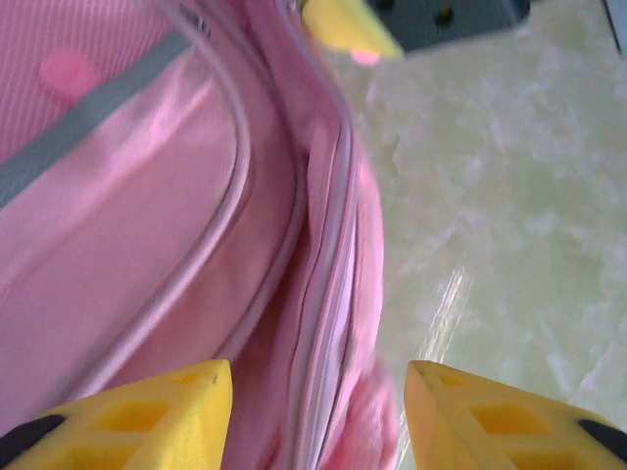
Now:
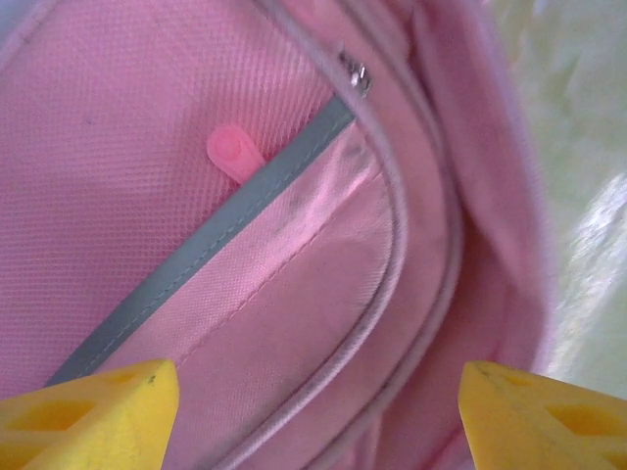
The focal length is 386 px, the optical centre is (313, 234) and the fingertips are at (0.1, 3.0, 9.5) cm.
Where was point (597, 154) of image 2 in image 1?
[417, 209]
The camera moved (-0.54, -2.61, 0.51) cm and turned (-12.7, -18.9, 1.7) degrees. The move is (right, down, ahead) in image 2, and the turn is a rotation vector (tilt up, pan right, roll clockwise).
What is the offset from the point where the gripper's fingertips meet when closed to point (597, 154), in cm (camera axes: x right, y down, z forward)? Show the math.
In image 1: (417, 209)
Lens distortion: small
Without the rotation = (417, 209) rotated by (12.7, 18.9, -1.7) degrees = (580, 101)
Parallax in y = 101 − 154 = -53 px
Pixels from centre = 101 − 234 = -133 px
Depth = (focal length × move down − pixels from centre × move ahead) ÷ parallax = (386 × (-2.61) − (-133) × 0.51) ÷ (-53) = (-1007.46 − (-67.83)) ÷ (-53) = -939.63 ÷ (-53) = 17.7 cm
Right of the camera ≈ 13.2 cm
Down from the camera ≈ -3.8 cm
Offset = (right, down, depth) − fingertips = (13.2, -3.8, 17.7) − (0.1, 3.0, 9.5) = (13.1, -6.8, 8.2) cm
Would the fingertips close on that exact spot? no
